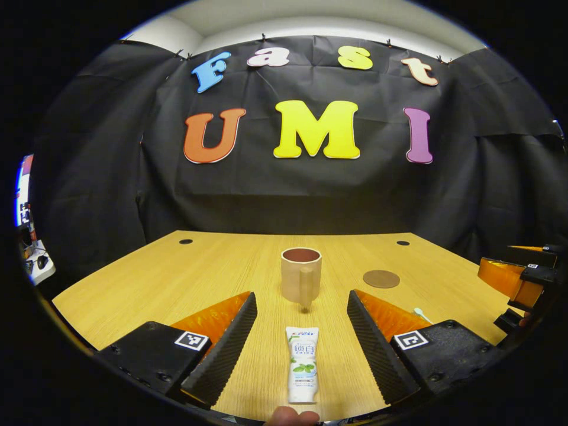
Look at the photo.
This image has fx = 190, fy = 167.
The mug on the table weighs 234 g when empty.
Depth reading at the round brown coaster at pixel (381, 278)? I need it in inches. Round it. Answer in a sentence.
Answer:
It's about 13 in away.
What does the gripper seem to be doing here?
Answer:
It seems to be getting ready to pick up or move one of the items on the tabletop, such as the tube or the mug.
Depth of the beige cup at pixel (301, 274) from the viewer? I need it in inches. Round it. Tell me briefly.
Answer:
Looks like 10 in.
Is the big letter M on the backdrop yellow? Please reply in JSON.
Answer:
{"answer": "yes"}
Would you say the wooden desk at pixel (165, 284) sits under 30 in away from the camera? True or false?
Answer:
True
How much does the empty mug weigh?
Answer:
The empty mug weighs 234 g.
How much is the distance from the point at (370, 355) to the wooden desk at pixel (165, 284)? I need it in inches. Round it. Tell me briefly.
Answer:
Approximately 15 in.
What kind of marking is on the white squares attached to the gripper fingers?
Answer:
They carry black-and-white square patterns that look like fiducial markers.
